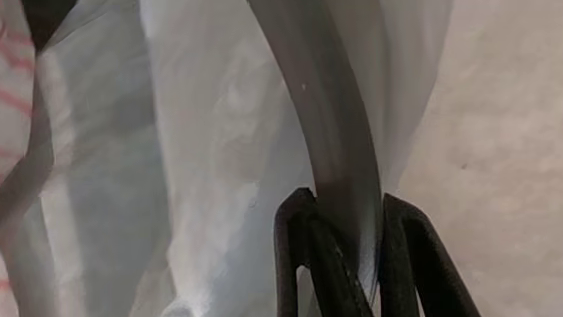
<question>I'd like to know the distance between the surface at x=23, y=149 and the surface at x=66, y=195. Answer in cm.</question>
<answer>2.8cm</answer>
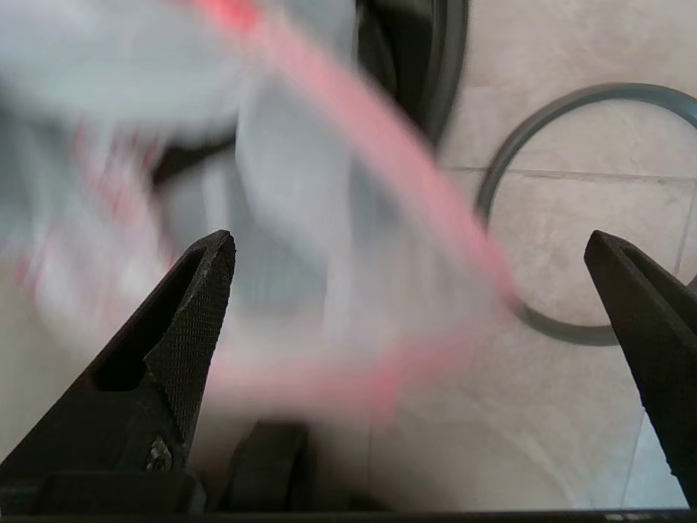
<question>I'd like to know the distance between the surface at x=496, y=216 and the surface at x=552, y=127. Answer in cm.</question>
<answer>9.5cm</answer>
